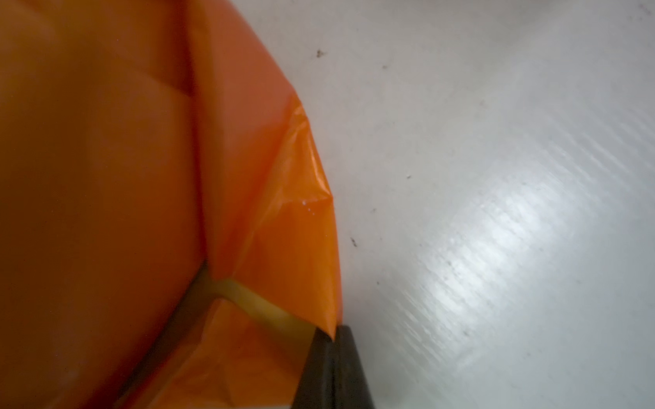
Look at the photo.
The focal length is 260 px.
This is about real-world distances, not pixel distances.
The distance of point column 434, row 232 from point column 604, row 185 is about 6.3cm.
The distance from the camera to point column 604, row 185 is 9.3cm.
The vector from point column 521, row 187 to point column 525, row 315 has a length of 4.5cm.
